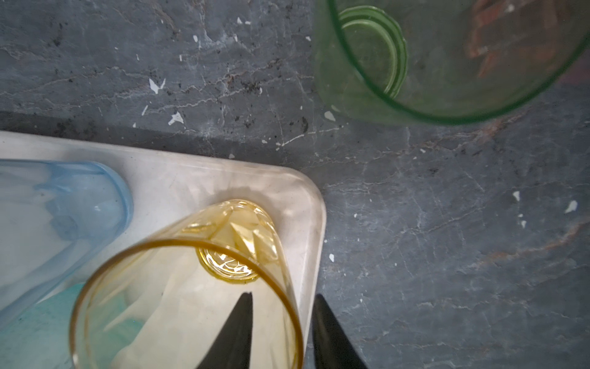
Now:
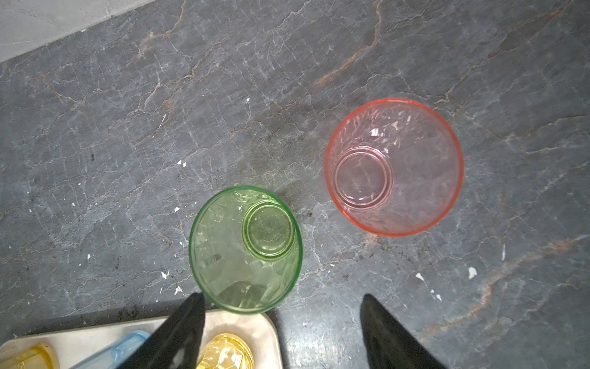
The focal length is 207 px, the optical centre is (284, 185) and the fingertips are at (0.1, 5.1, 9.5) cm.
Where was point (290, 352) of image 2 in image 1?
[326, 243]
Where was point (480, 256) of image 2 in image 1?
[588, 192]
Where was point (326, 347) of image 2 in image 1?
[372, 248]
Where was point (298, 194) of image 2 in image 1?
[421, 25]
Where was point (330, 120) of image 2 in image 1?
out of view
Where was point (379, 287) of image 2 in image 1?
[466, 194]
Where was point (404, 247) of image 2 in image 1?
[520, 155]
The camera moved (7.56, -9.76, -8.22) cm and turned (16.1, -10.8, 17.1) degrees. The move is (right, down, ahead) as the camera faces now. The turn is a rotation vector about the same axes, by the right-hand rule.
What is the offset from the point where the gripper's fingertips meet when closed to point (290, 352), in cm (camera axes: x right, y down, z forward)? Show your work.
Match in image 1: (326, 243)
Lens distortion: small
With the camera's turn undone = (326, 243) rotated by (-16.1, 10.8, -17.1) degrees = (405, 294)
Shift in x = 405 - 290 = 115 px
Pixels from centre = 405 - 284 = 121 px
Depth = (focal length · move right - pixels from centre · move ahead) / shift = (207 · 7.56 - 121 · (-8.22)) / 115 = (1564.92 - (-994.62)) / 115 = 2559.54 / 115 = 22.3 cm
Right of the camera ≈ 0.7 cm
Down from the camera ≈ 16.8 cm
Offset = (right, down, depth) - fingertips = (0.7, 16.8, 22.3) - (0.1, 5.1, 9.5) = (0.6, 11.7, 12.8) cm
Would the fingertips close on that exact spot? no
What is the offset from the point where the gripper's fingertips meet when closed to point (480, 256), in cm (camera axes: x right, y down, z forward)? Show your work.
Match in image 1: (588, 192)
Lens distortion: small
With the camera's turn undone = (588, 192) rotated by (-16.1, 10.8, -17.1) degrees = (743, 132)
Shift in x = 743 - 480 = 263 px
Pixels from centre = 743 - 284 = 459 px
Depth = (focal length · move right - pixels from centre · move ahead) / shift = (207 · 7.56 - 459 · (-8.22)) / 263 = (1564.92 - (-3772.98)) / 263 = 5337.9 / 263 = 20.3 cm
Right of the camera ≈ 19.4 cm
Down from the camera ≈ 6.6 cm
Offset = (right, down, depth) - fingertips = (19.4, 6.6, 20.3) - (0.1, 5.1, 9.5) = (19.3, 1.5, 10.8) cm
Would the fingertips close on that exact spot? no
